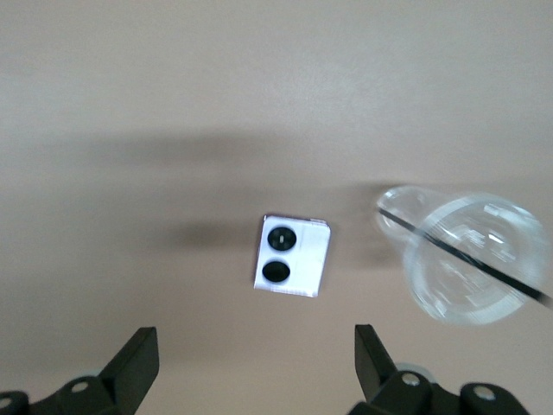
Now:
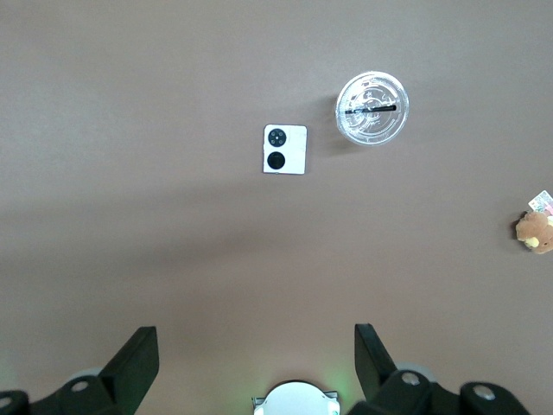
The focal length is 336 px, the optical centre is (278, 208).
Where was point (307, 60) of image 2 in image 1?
[343, 124]
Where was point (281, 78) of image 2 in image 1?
[298, 146]
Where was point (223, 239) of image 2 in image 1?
[182, 370]
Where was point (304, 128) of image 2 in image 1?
[326, 229]
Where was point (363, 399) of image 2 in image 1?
on the gripper
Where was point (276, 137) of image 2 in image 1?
[280, 237]
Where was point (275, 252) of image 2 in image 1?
[259, 393]
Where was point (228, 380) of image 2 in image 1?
out of view
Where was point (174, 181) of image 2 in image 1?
[112, 282]
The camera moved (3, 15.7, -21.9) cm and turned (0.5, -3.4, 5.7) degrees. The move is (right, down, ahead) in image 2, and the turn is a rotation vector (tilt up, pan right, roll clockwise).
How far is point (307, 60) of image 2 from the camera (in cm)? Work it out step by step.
In image 1: (343, 124)
Lens distortion: small
Corrected for the turn = (343, 124) rotated by (-0.5, 3.4, -5.7) degrees = (355, 119)
Parallax in y = 119 - 60 = 59 px
Pixels from centre = 119 - 208 = -89 px
Depth = (focal length * move down - pixels from centre * move ahead) / parallax = (336 * 15.7 - (-89) * (-21.9)) / 59 = (5275.2 - 1949.1) / 59 = 3326.1 / 59 = 56.4 cm
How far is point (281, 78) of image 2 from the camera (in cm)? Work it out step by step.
In image 1: (298, 146)
Lens distortion: small
Corrected for the turn = (298, 146) rotated by (-0.5, 3.4, -5.7) degrees = (312, 146)
Parallax in y = 146 - 78 = 68 px
Pixels from centre = 146 - 208 = -62 px
Depth = (focal length * move down - pixels from centre * move ahead) / parallax = (336 * 15.7 - (-62) * (-21.9)) / 68 = (5275.2 - 1357.8) / 68 = 3917.4 / 68 = 57.6 cm
